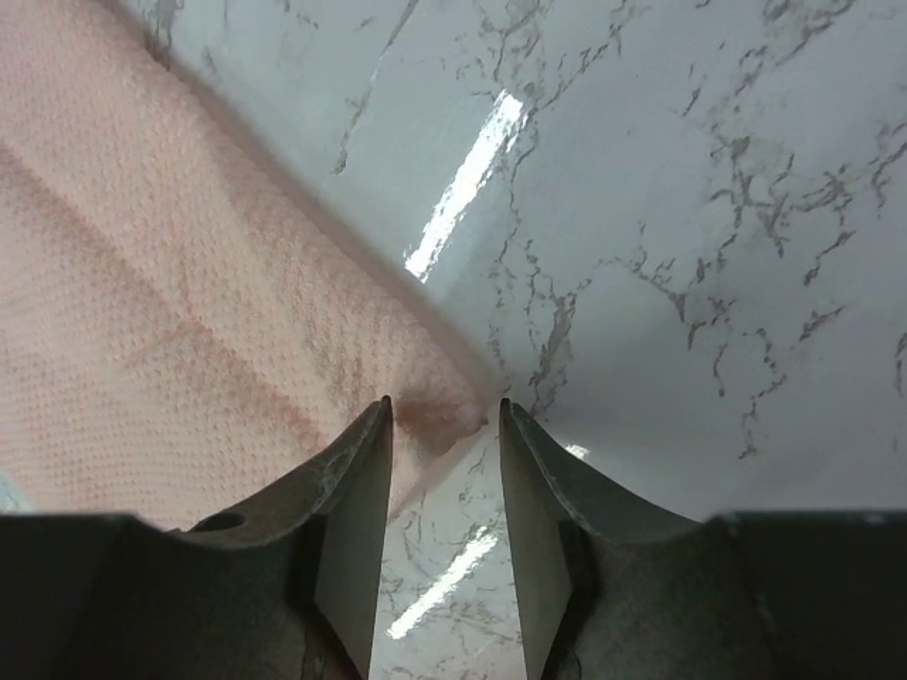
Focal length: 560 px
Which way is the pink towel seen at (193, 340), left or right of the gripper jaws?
left
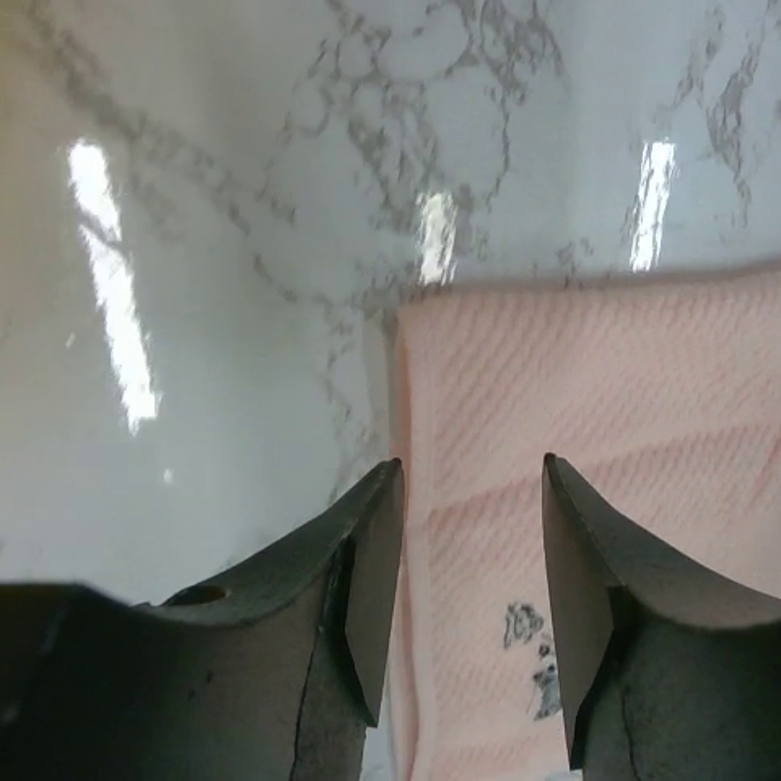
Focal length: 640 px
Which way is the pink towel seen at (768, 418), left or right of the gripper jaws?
right
